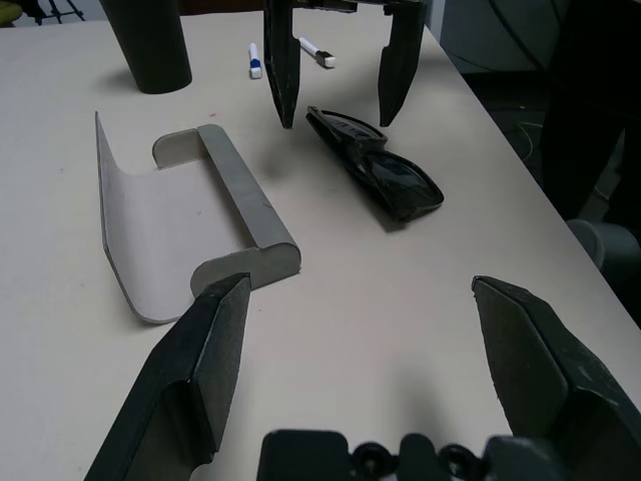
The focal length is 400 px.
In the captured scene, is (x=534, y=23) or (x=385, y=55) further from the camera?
(x=534, y=23)

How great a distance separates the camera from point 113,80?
1.492 ft

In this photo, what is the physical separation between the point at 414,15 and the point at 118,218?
20.9 centimetres

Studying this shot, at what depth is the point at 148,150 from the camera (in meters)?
0.323

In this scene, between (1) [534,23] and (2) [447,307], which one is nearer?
(2) [447,307]

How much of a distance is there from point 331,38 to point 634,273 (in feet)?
1.416

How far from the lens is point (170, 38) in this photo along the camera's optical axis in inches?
15.35

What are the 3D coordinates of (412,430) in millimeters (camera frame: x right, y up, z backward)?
(34, -71, -147)

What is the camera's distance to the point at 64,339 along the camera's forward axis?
7.43 inches

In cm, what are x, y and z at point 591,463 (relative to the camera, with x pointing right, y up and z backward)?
(4.8, -3.9, -6.9)

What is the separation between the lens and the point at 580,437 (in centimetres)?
7.2

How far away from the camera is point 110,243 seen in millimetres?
171

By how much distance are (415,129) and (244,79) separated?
0.696 ft

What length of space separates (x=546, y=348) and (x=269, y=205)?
16.3 centimetres

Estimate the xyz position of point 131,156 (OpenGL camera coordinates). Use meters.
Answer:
(-0.154, 0.069, -0.318)

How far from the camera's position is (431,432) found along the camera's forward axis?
5.73 inches

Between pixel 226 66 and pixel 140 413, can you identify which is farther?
pixel 226 66

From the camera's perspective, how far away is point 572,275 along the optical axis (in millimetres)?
194

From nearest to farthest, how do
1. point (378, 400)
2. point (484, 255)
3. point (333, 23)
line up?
point (378, 400), point (484, 255), point (333, 23)

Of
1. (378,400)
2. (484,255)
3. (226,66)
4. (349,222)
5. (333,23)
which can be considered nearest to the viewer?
(378,400)

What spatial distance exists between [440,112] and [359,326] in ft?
0.749

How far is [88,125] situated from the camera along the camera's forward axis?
369 millimetres

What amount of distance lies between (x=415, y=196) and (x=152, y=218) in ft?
0.546
